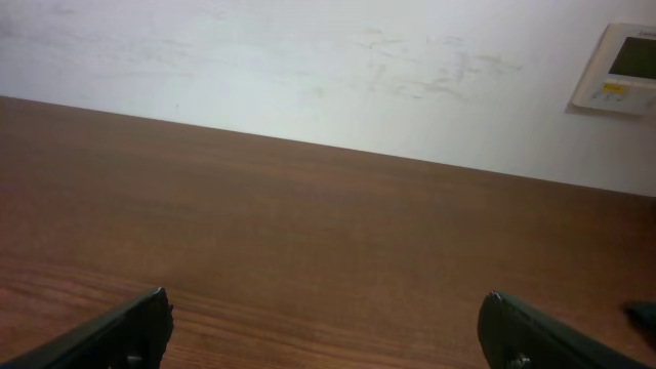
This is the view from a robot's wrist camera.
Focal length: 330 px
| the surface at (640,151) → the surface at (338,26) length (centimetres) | 55.4 |
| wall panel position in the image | (620,67) |
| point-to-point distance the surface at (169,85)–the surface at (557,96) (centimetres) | 66.9 |
